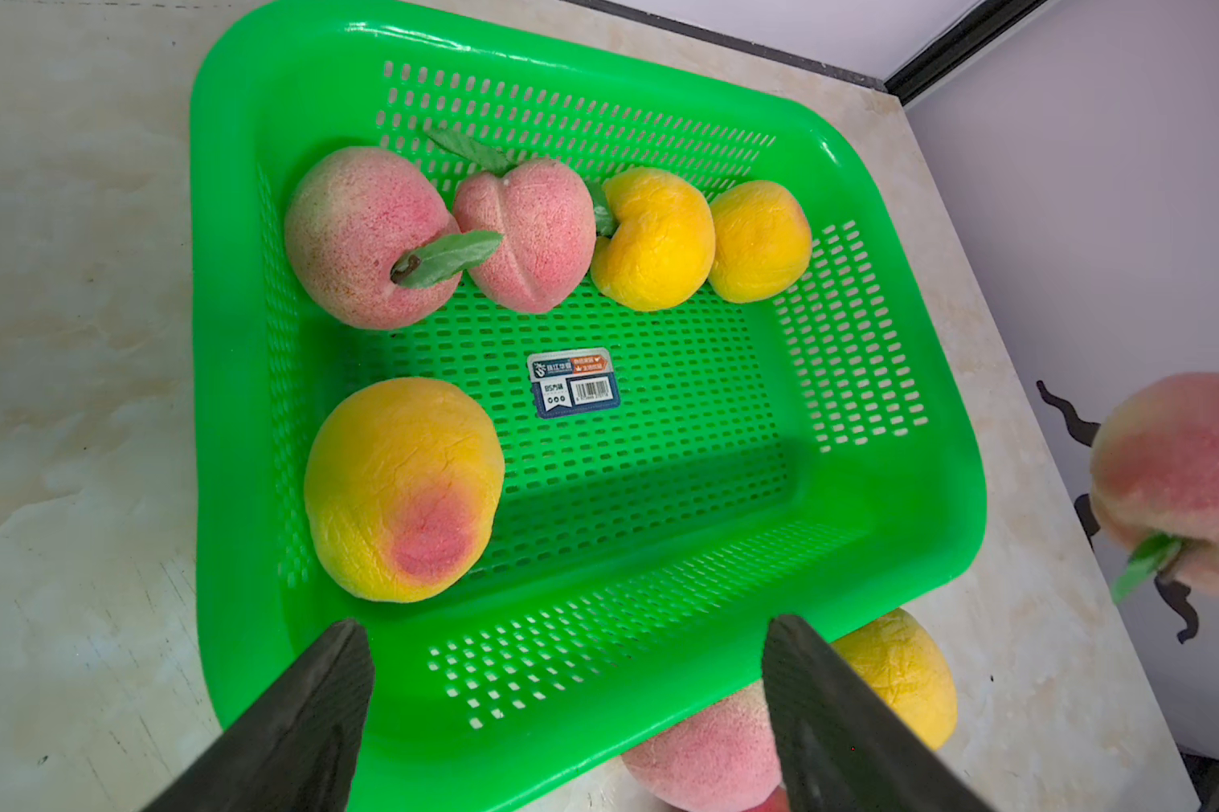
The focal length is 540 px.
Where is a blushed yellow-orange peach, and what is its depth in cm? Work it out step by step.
Position in the image: (407, 463)
Opposite edges: (307, 465), (494, 512)
Size in the image = √((494 − 307)² + (512 − 465)²) = 193 px
True size ≈ 6.7 cm
Distance from the camera = focal length × true size ÷ size in the image = 540 × 6.7 ÷ 193 = 18.7 cm
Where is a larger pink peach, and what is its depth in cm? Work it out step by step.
Position in the image: (370, 209)
Opposite edges: (299, 281), (440, 198)
Size in the image = √((440 − 299)² + (281 − 198)²) = 164 px
True size ≈ 6.3 cm
Distance from the camera = focal length × true size ÷ size in the image = 540 × 6.3 ÷ 164 = 20.7 cm
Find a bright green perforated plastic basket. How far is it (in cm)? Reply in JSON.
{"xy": [776, 483], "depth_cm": 35.5}
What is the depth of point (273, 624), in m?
0.14
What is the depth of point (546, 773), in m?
0.15
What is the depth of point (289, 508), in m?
0.17
